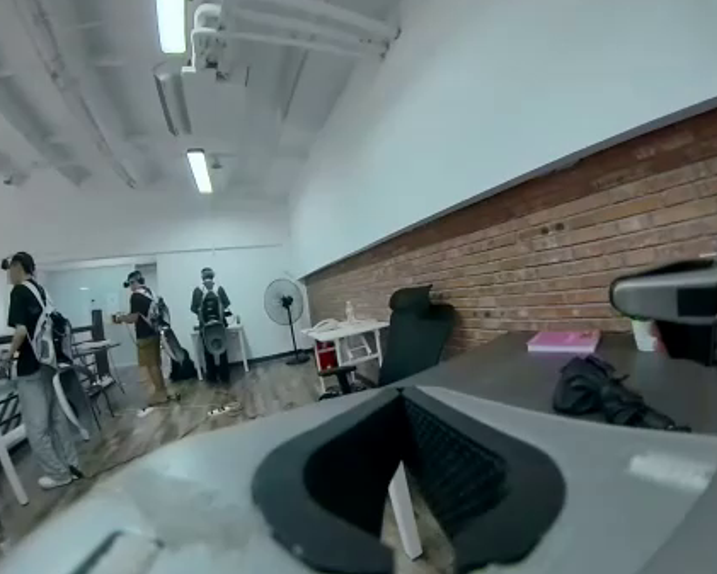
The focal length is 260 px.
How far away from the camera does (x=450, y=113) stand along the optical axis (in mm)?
1025

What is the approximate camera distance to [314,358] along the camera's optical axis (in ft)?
13.47

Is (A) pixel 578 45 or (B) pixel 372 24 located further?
(B) pixel 372 24

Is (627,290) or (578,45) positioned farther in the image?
(578,45)

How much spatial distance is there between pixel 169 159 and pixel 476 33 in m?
4.15

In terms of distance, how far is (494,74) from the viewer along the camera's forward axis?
2.482 feet

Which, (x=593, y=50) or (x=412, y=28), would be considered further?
(x=412, y=28)

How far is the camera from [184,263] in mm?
3833

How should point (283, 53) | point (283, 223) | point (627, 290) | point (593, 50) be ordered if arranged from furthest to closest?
point (283, 223) → point (283, 53) → point (593, 50) → point (627, 290)

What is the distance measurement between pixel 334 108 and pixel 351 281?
1828 millimetres

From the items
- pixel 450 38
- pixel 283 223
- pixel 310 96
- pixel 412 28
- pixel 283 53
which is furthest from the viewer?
pixel 283 223

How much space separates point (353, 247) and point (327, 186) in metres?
0.87

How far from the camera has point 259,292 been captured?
423.3cm

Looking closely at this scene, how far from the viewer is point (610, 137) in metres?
0.48

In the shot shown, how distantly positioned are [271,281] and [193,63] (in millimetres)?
3371

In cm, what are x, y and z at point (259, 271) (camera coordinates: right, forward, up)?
(-166.3, 424.2, 23.5)

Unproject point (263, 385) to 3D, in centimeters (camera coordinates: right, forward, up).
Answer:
(-119.2, 311.2, -124.1)

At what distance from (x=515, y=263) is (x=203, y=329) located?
378.5 cm

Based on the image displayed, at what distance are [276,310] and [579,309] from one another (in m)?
4.01

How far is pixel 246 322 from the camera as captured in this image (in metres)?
4.15

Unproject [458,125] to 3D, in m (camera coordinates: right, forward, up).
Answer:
(0.462, 0.999, 0.755)

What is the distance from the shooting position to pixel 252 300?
4.20 meters

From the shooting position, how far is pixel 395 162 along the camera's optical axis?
1496 mm
